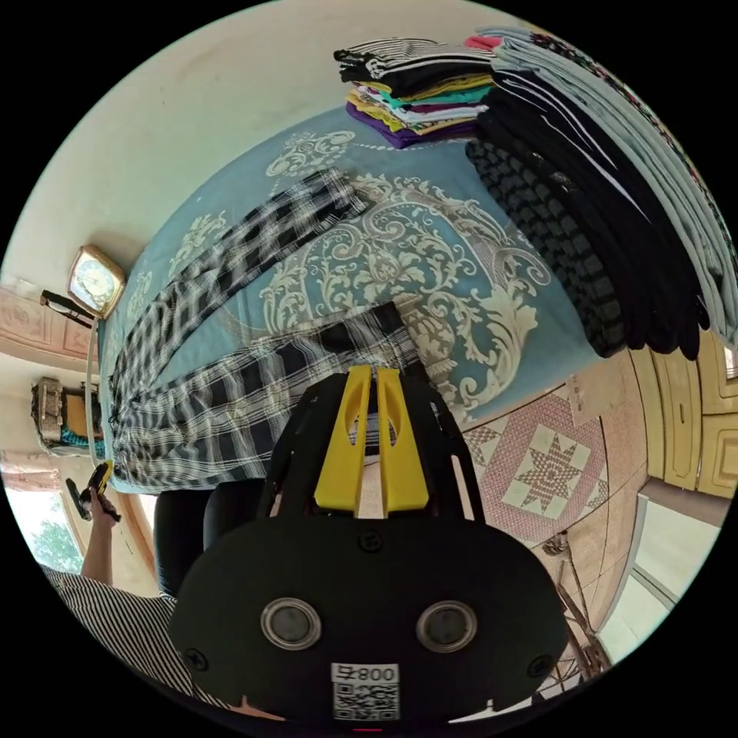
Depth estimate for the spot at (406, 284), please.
8.6 in.
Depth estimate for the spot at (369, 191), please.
9.8 in.
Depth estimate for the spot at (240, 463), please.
8.9 in.
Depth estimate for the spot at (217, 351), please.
10.9 in.
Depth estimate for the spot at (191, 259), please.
13.4 in.
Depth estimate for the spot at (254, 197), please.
12.4 in.
